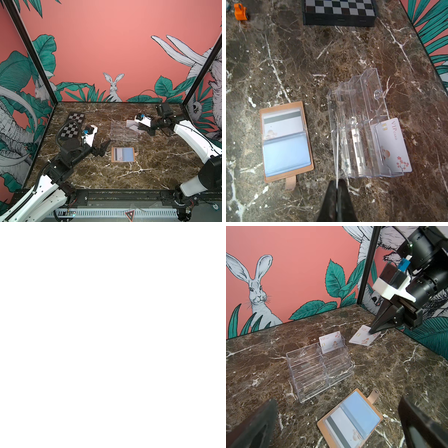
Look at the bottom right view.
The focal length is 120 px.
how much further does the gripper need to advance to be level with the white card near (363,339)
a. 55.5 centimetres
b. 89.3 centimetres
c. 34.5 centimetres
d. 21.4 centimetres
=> d
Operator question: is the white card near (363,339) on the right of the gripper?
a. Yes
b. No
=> a
